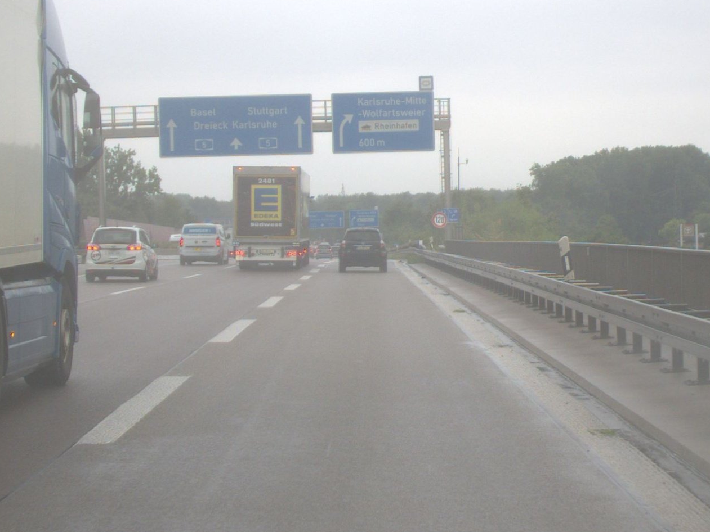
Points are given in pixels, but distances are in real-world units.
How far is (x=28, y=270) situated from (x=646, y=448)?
6.38m

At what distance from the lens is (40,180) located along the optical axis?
1599 centimetres

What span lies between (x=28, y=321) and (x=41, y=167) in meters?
1.40

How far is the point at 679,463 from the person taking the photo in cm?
1158

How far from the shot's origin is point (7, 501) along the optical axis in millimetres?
10075

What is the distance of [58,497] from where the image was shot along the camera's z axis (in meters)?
10.3

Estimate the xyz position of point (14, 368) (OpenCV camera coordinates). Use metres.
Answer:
(-2.59, 0.78, 14.69)

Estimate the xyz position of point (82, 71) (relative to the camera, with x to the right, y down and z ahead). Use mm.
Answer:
(-2531, -1799, 17944)

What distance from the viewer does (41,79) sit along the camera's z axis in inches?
627

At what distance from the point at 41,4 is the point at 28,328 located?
262cm

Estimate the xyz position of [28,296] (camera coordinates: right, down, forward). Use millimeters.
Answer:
(-2580, 235, 15272)

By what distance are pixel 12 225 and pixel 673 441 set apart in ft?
16.8

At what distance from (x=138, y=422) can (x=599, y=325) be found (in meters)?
11.1

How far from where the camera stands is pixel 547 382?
17.4 meters

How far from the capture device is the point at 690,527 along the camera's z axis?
30.2ft

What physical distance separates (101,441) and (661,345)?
28.5ft

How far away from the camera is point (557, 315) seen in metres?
27.3

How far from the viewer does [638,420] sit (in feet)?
46.2
